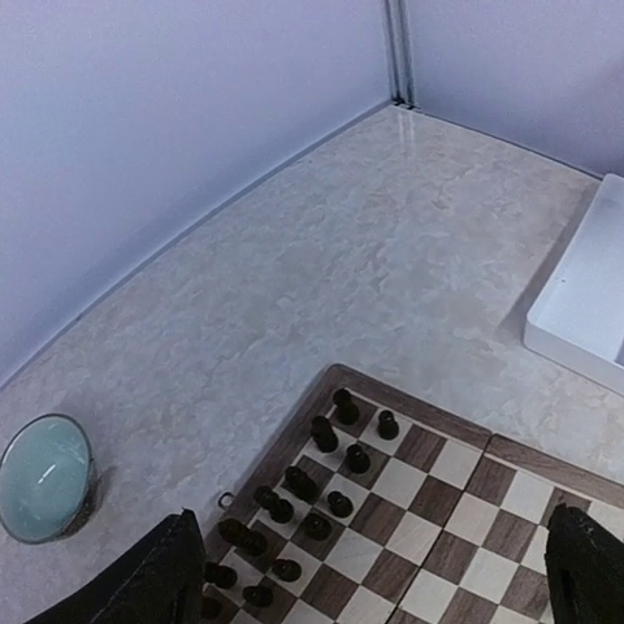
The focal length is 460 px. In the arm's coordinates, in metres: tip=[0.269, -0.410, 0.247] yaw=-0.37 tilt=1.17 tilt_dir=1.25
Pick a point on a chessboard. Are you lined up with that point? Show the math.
Chessboard: pixel (438, 545)
Going straight down, the gripper lands at: (415, 606)
Gap right in the picture: about 0.017 m
Gap up in the picture: about 0.041 m
Picture right, in the arm's axes = (cos(yaw), sin(yaw)) = (cos(-0.37), sin(-0.37)) = (0.932, -0.362)
Picture up, in the arm's axes = (-sin(yaw), cos(yaw)) = (0.362, 0.932)
Move = gap right * picture right + gap up * picture up = 0.017 * (0.932, -0.362) + 0.041 * (0.362, 0.932) = (0.031, 0.032) m
Goal = tip + move = (0.269, -0.410) + (0.031, 0.032) = (0.300, -0.378) m
Length of the move = sqrt(0.031^2 + 0.032^2) = 0.045 m
Lined up (within 0.02 m)? 0.045 >= 0.02, so no
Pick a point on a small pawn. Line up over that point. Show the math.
Small pawn: pixel (386, 429)
Going straight down, the gripper lands at: (415, 606)
Gap right in the picture: about -0.013 m
Gap up in the picture: about 0.127 m
Picture right, in the arm's axes = (cos(yaw), sin(yaw)) = (cos(-0.37), sin(-0.37)) = (0.932, -0.362)
Picture up, in the arm's axes = (-sin(yaw), cos(yaw)) = (0.362, 0.932)
Move = gap right * picture right + gap up * picture up = -0.013 * (0.932, -0.362) + 0.127 * (0.362, 0.932) = (0.034, 0.123) m
Goal = tip + move = (0.269, -0.410) + (0.034, 0.123) = (0.303, -0.287) m
Length of the move = sqrt(0.034^2 + 0.123^2) = 0.128 m
Lined up to begin with (within 0.02 m)? 0.128 >= 0.02, so no
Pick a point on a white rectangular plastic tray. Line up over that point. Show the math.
White rectangular plastic tray: pixel (597, 312)
Going straight down, the gripper lands at: (415, 606)
Gap right in the picture: about 0.194 m
Gap up in the picture: about 0.239 m
Picture right, in the arm's axes = (cos(yaw), sin(yaw)) = (cos(-0.37), sin(-0.37)) = (0.932, -0.362)
Picture up, in the arm's axes = (-sin(yaw), cos(yaw)) = (0.362, 0.932)
Move = gap right * picture right + gap up * picture up = 0.194 * (0.932, -0.362) + 0.239 * (0.362, 0.932) = (0.267, 0.153) m
Goal = tip + move = (0.269, -0.410) + (0.267, 0.153) = (0.536, -0.257) m
Length of the move = sqrt(0.267^2 + 0.153^2) = 0.308 m
Lined up to begin with (within 0.02 m)? 0.308 >= 0.02, so no
